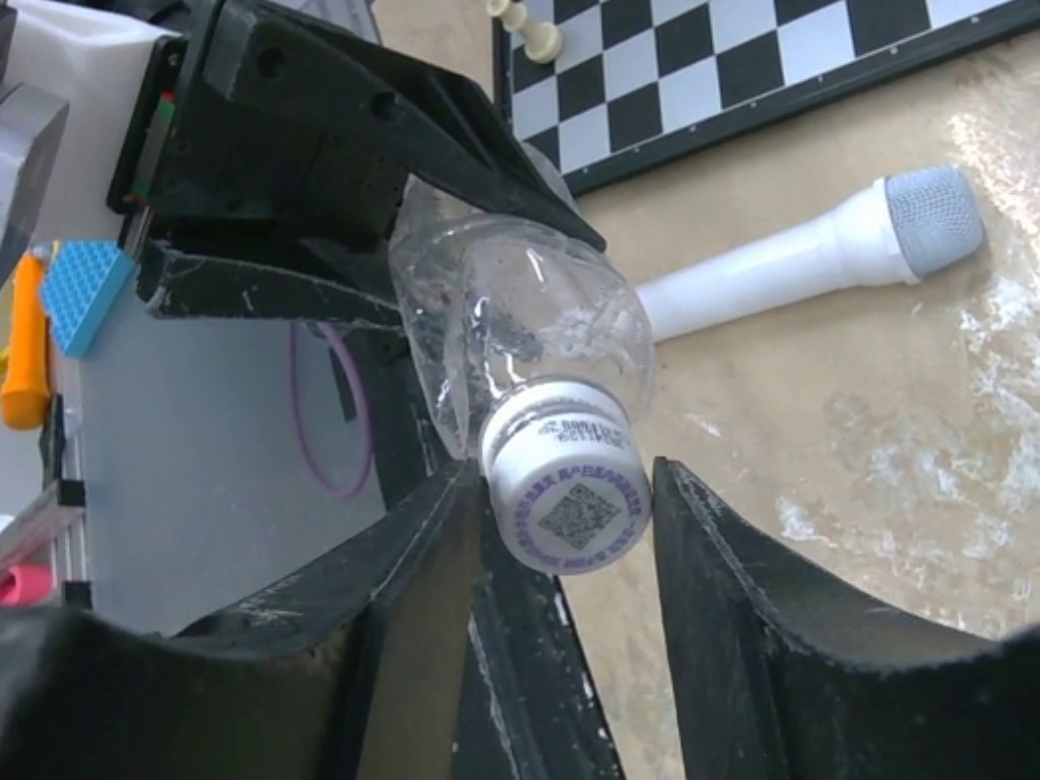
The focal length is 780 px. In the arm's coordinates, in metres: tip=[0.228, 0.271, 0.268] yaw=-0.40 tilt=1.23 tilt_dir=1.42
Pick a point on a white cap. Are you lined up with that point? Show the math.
White cap: pixel (568, 489)
Where the gripper would land if it went straight down: (562, 475)
Gap right in the image ~ 0.006 m
Gap up in the image ~ -0.004 m
Image right, in the arm's axes = (cos(yaw), sin(yaw)) = (cos(-0.40), sin(-0.40)) = (0.921, -0.389)
Image up, in the arm's axes = (-sin(yaw), cos(yaw)) = (0.389, 0.921)
Move = gap right * image right + gap up * image up = 0.006 * (0.921, -0.389) + (-0.004) * (0.389, 0.921) = (0.004, -0.006) m
New position = tip + move = (0.228, 0.271) + (0.004, -0.006) = (0.232, 0.265) m
Distance to move = sqrt(0.004**2 + (-0.006)**2) = 0.007 m
Lined up (within 0.02 m)? 0.007 < 0.02, so yes
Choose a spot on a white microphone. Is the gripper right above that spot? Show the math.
White microphone: pixel (812, 260)
Where the gripper would land if it went straight down: (562, 475)
Gap right in the image ~ -0.010 m (measured parallel to the ground, though from here the point appears right of the landing spot)
Gap up in the image ~ 0.126 m
Image right, in the arm's axes = (cos(yaw), sin(yaw)) = (cos(-0.40), sin(-0.40)) = (0.921, -0.389)
Image up, in the arm's axes = (-sin(yaw), cos(yaw)) = (0.389, 0.921)
Move = gap right * image right + gap up * image up = -0.010 * (0.921, -0.389) + 0.126 * (0.389, 0.921) = (0.040, 0.120) m
New position = tip + move = (0.228, 0.271) + (0.040, 0.120) = (0.268, 0.391) m
Distance to move = sqrt(0.040**2 + 0.120**2) = 0.126 m
Lined up (within 0.02 m)? 0.126 >= 0.02, so no
